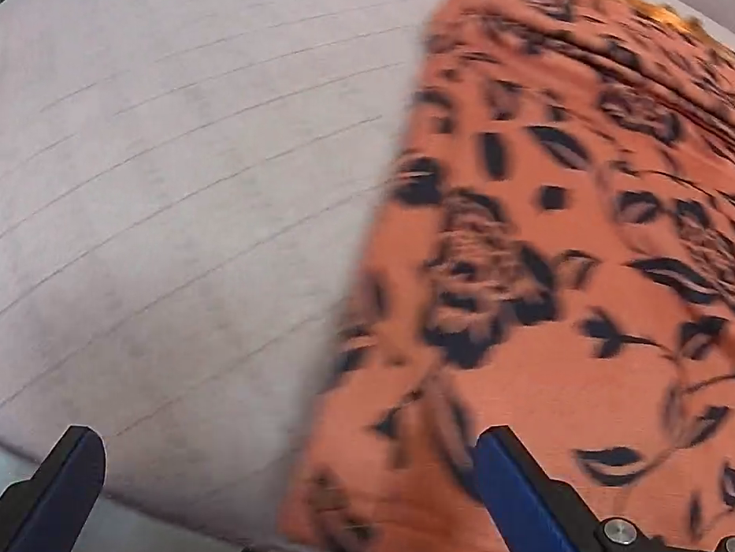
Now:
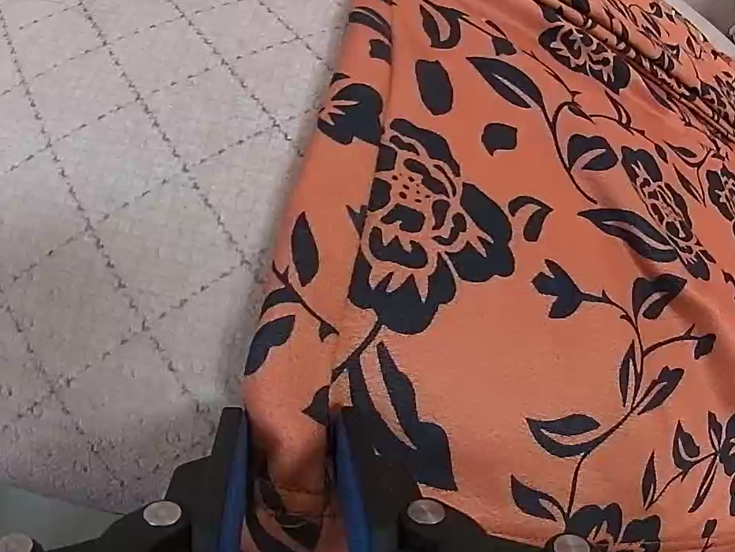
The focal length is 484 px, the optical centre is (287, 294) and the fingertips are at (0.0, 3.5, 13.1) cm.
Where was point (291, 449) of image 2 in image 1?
[360, 461]
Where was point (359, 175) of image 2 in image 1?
[425, 236]
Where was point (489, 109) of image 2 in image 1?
[542, 173]
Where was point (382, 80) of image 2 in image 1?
[446, 153]
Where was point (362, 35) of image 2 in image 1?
[429, 112]
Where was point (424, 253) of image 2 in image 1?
[480, 301]
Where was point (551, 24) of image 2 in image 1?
[604, 87]
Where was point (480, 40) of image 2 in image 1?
[535, 109]
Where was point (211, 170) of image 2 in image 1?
[301, 232]
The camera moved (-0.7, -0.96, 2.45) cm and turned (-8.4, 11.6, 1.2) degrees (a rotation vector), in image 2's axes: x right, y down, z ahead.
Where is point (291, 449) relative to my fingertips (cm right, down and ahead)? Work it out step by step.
Match in image 1: (360, 461)
Lens distortion: small
With the camera's turn undone = (360, 461) rotated by (8.4, -11.6, -1.2) degrees = (263, 383)
Shift in y = 383 - 449 = -66 px
Pixels from centre = 383 - 294 = 89 px
Depth = (focal length × move down - pixels from centre × move ahead) / shift = (484 × (-0.96) - 89 × 2.45) / (-66) = (-464.64 - 218.05) / (-66) = -682.69 / (-66) = 10.3 cm
Right of the camera = (x - centre x) × depth / focal length = (291 - 287) × 10.3 / 484 = 0.1 cm
Down from the camera = (y - centre y) × depth / focal length = (449 - 294) × 10.3 / 484 = 3.3 cm
From the fingertips = (right, down, depth) - fingertips = (0.1, 3.3, 10.3) - (0.0, 3.5, 13.1) = (0.1, -0.2, -2.8) cm
Is that point where the fingertips would close? maybe
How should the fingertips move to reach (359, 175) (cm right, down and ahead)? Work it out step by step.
Match in image 1: (425, 236)
Lens distortion: too large to triangulate
Depth by eye ≈ 13.9 cm
Right of the camera = (x - centre x) × depth / focal length = (359 - 287) × 13.9 / 484 = 2.1 cm
Down from the camera = (y - centre y) × depth / focal length = (175 - 294) × 13.9 / 484 = -3.4 cm
From the fingertips = (right, down, depth) - fingertips = (2.1, -3.4, 13.9) - (0.0, 3.5, 13.1) = (2.1, -6.9, 0.8) cm
Is that point where the fingertips would close? no
